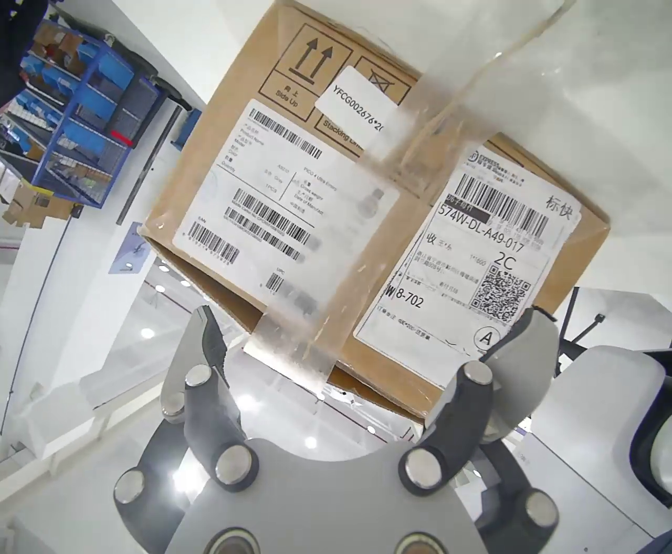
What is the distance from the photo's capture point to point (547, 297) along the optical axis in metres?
0.14

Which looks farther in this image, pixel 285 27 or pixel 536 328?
pixel 285 27

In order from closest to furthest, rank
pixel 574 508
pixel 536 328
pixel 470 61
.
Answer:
pixel 536 328 → pixel 470 61 → pixel 574 508

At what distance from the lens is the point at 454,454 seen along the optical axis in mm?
64

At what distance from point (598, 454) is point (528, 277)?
390mm

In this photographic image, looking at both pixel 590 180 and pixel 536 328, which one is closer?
pixel 536 328

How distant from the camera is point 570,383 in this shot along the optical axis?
0.41m

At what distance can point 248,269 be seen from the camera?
0.498 feet

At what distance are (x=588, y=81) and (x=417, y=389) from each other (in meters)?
0.17

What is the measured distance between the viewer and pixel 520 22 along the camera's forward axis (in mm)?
83

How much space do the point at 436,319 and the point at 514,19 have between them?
0.451 ft

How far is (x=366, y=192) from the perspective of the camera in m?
0.14

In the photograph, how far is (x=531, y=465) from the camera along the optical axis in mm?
396

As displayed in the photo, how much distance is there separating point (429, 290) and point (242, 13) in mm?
238

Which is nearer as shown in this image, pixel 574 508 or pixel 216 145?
pixel 216 145

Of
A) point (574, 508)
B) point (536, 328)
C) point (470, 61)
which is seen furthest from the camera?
point (574, 508)

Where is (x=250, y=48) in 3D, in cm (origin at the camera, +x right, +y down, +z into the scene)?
(-4.6, -13.4, 13.7)

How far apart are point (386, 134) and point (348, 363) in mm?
134

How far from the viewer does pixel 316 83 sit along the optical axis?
0.14 metres

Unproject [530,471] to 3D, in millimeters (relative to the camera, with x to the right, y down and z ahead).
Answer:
(321, 302, 392)

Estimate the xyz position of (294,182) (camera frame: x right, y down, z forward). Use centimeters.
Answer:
(-2.1, -5.6, 14.4)

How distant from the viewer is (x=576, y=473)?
333mm
